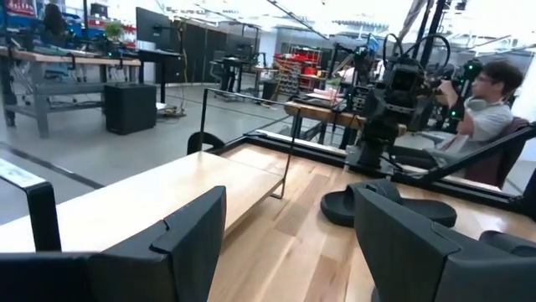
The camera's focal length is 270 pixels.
1. Looking at this frame, how far are the fingertips from the slide at 340,210? (in mm)
407 millimeters.
2. Compute the lateral displacement of the shelf board at 167,201 from the center of the fingertips. (in mm)
Left: 163 millimeters.
3. Along the gripper's forward direction, how far do the fingertips have left to the shelf board at 167,201? (in mm)
257 millimeters.
